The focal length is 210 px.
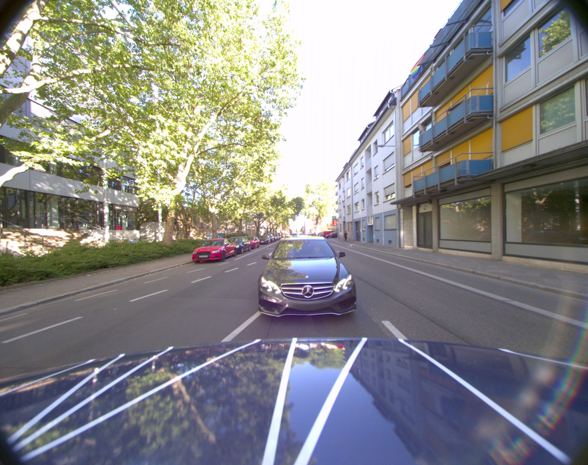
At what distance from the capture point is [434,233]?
43.1 ft

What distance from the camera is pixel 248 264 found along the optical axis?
1175 cm

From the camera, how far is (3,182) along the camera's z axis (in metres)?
6.52

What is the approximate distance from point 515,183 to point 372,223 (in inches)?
642

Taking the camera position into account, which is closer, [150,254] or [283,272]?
[283,272]

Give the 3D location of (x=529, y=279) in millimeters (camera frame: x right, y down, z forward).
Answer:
(7380, 1407, 6506)

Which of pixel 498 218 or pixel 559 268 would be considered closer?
pixel 559 268

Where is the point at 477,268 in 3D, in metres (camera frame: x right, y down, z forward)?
(7.35, 1.36, 8.31)

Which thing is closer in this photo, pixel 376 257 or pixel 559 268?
pixel 559 268

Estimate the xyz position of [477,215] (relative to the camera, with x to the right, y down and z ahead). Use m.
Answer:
(11.25, -1.22, 12.74)

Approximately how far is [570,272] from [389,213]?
13277 millimetres

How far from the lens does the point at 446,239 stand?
12.8 m

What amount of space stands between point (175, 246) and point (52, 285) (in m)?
8.04

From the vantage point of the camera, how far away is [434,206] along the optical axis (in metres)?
13.1

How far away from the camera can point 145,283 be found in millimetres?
7962

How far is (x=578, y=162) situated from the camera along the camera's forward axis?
635 centimetres

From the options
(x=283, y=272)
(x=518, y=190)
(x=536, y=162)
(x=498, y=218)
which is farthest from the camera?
(x=498, y=218)

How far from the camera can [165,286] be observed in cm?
719

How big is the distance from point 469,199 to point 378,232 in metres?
12.0

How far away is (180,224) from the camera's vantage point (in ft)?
139

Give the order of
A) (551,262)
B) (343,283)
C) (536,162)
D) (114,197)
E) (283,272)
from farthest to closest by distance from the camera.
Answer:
1. (114,197)
2. (551,262)
3. (536,162)
4. (283,272)
5. (343,283)

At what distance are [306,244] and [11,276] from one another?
9.01m

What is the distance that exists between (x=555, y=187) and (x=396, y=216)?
1104 centimetres
